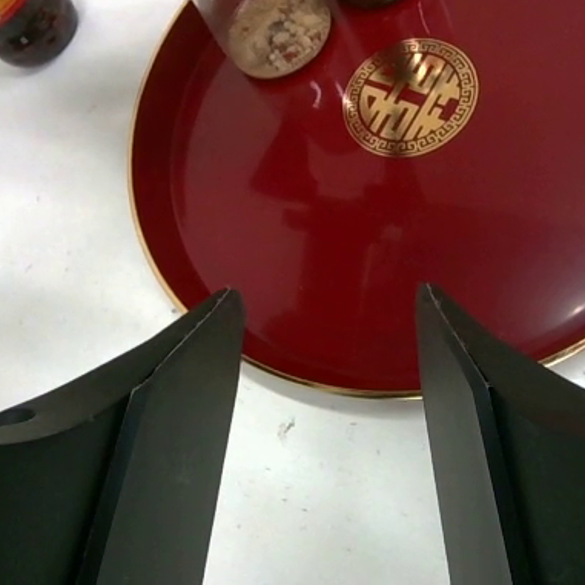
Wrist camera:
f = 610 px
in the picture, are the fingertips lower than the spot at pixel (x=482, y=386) No.
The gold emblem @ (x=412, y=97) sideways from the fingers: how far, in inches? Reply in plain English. The horizontal offset in the image from the tool tip to the gold emblem @ (x=412, y=97) is 1.5 in right.
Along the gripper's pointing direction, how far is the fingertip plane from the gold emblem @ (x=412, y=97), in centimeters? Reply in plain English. Looking down the gripper's axis, the fingertips are behind the gold emblem @ (x=412, y=97) by 16.3 cm.
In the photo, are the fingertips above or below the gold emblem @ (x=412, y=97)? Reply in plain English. The fingertips appear below the gold emblem @ (x=412, y=97) in the photo.
